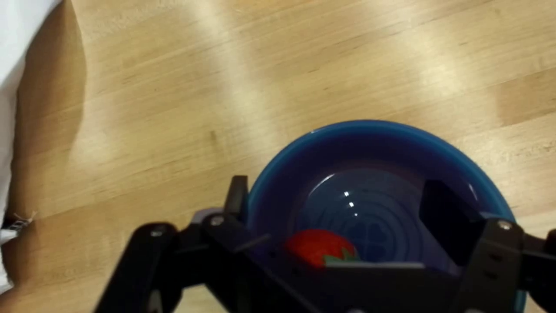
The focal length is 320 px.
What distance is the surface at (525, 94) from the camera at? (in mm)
Estimated at 191 mm.
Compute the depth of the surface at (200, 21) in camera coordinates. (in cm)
The camera is 24.4 cm from the surface at (200, 21).
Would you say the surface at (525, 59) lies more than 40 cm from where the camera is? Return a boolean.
false
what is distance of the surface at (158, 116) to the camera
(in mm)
Roughly 242 mm from the viewpoint.
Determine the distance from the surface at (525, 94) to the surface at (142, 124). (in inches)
Straight line: 10.2 in.
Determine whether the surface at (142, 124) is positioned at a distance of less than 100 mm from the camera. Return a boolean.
false
